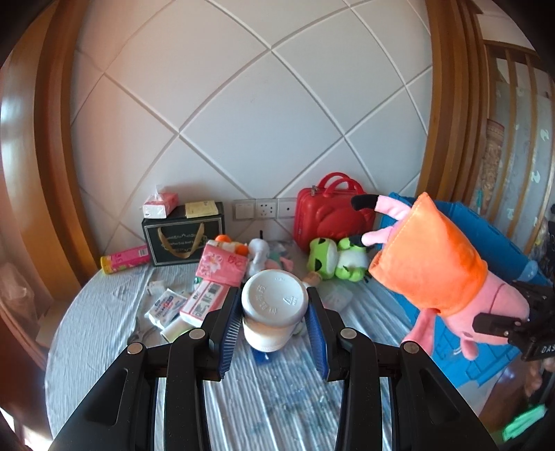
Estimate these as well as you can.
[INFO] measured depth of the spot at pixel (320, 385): 39 cm
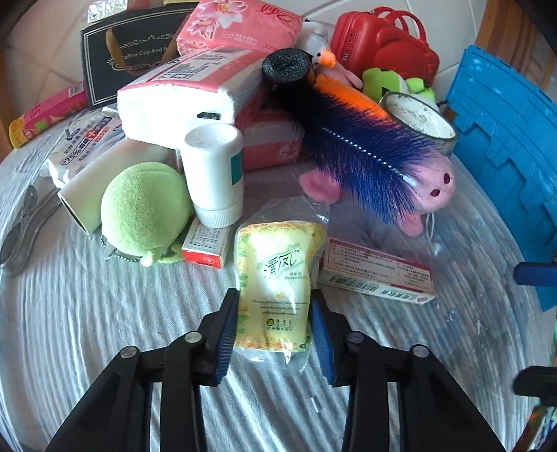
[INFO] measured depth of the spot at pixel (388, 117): 18 cm
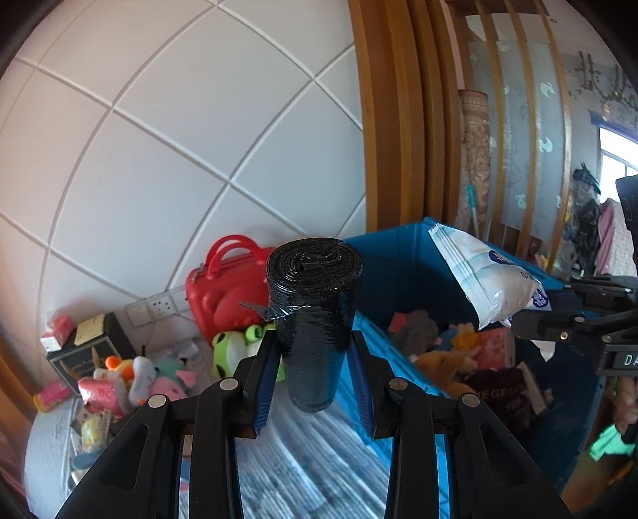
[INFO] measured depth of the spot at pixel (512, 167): 98 cm
